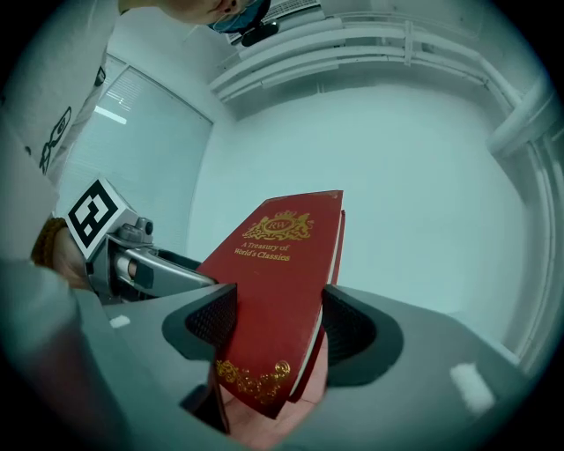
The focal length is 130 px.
Estimate the camera's range to the spot at <285, 271>.

0.105 metres.

From this vantage point, how far off is the book? Answer "none" if you can't see it.

0.104 metres.

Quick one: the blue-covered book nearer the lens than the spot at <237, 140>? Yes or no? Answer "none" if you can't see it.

none

